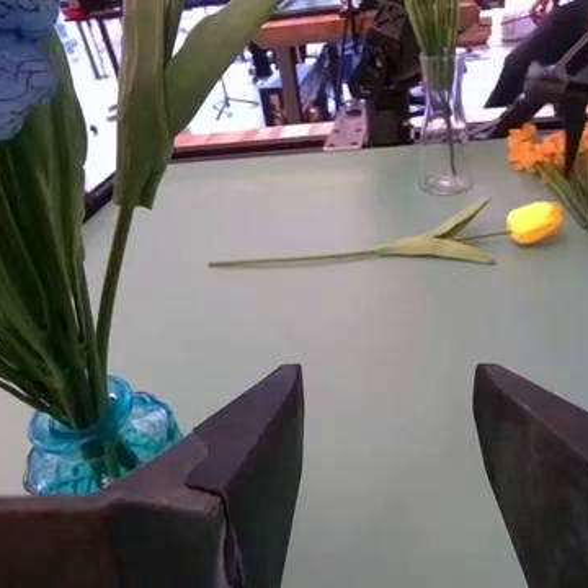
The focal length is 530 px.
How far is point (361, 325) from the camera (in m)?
0.41
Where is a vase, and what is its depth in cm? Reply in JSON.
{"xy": [79, 459], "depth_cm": 18.5}
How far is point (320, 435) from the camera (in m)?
0.33
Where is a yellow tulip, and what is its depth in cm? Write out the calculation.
Pixel: (533, 221)
Edge pixels: (509, 231), (560, 214)
Size in pixels = √((560 - 509)² + (231 - 214)²) = 54 px
Real size ≈ 4.5 cm
Distance from the camera = focal length × real size / size in pixels = 530 × 4.5 / 54 = 44.2 cm
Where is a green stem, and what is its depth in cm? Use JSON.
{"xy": [111, 293], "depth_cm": 17.7}
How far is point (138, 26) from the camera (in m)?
0.16
